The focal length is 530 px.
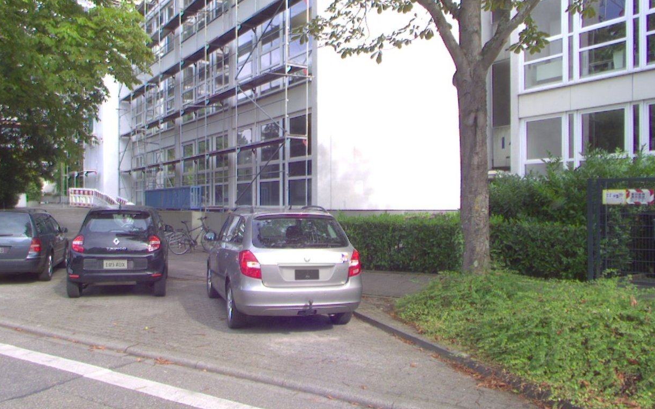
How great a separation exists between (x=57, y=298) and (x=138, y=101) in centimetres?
2392

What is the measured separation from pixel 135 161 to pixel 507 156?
20634 millimetres

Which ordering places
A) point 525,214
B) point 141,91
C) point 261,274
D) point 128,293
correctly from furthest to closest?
point 141,91, point 525,214, point 128,293, point 261,274

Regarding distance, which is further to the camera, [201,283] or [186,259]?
[186,259]

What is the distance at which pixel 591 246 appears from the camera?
10208 millimetres

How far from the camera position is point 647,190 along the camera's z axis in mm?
12122

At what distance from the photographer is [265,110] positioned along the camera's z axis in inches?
699

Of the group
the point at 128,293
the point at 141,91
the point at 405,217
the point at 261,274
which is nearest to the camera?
the point at 261,274

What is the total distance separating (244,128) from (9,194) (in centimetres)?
1172

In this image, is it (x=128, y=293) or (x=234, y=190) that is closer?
(x=128, y=293)

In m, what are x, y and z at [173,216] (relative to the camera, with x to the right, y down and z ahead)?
(-6.12, 0.44, 20.25)

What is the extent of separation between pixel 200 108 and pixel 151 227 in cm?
1364

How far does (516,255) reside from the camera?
36.1 feet

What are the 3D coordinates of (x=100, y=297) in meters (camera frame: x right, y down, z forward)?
(-3.85, 1.52, 8.55)

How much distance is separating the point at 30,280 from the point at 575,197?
36.8 feet

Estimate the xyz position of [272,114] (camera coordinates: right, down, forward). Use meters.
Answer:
(-1.87, -2.88, 17.38)

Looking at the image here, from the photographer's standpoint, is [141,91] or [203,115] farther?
[141,91]

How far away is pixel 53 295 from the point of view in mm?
8588

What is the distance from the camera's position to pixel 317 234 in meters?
8.02

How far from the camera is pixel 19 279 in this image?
1030 centimetres

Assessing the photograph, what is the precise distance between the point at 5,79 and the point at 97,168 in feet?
49.7

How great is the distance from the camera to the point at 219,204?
21371mm

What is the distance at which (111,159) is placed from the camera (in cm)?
2922
